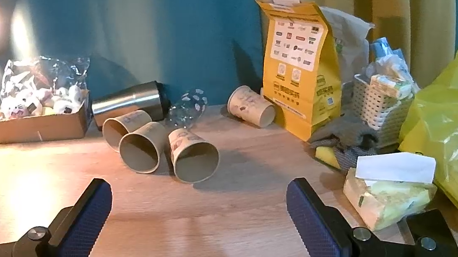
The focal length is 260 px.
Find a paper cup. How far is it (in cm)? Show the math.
Location: (194, 156)
Endpoints: (191, 132), (199, 181)
Size in the image = √((199 − 191)² + (181 − 132)²) = 50 px
Actual size ≈ 8.0 cm
Depth = focal length × actual size ÷ size in the image = 260 × 8.0 ÷ 50 = 41.6 cm
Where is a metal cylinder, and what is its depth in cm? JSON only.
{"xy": [147, 97], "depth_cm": 53.8}
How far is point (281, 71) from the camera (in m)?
0.474
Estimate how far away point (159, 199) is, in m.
0.358
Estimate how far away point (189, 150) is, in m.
0.415
